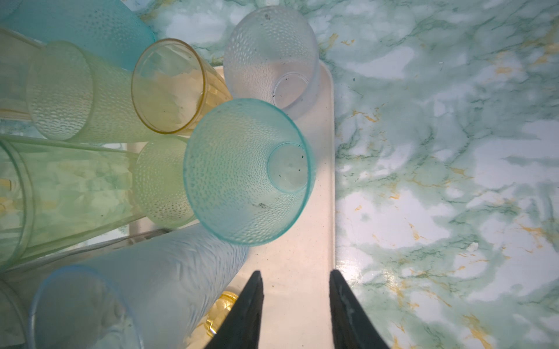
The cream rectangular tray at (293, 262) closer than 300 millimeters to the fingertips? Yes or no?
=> Yes.
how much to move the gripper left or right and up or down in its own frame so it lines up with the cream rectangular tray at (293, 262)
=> 1 millimeter right and 103 millimeters down.
